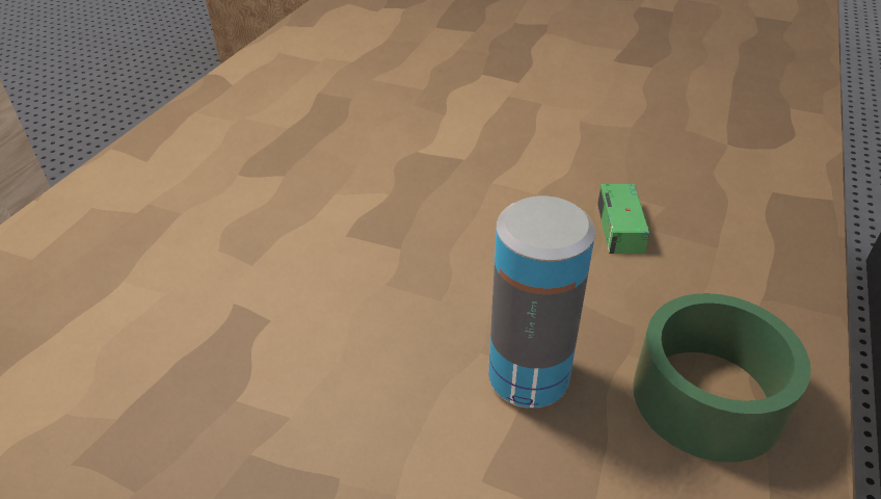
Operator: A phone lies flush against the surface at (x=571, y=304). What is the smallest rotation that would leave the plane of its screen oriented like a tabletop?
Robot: 90°
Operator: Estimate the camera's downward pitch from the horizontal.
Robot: 41°
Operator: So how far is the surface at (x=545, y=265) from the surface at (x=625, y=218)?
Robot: 0.215 meters
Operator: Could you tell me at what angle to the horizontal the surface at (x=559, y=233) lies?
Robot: 0°
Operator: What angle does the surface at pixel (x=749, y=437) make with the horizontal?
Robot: 90°
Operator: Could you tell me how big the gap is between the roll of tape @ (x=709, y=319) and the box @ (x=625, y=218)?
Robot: 0.092 meters
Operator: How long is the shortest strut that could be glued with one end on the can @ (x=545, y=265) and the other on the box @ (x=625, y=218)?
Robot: 0.117 meters
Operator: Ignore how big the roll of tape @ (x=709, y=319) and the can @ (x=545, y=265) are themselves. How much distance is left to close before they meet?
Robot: 0.041 meters
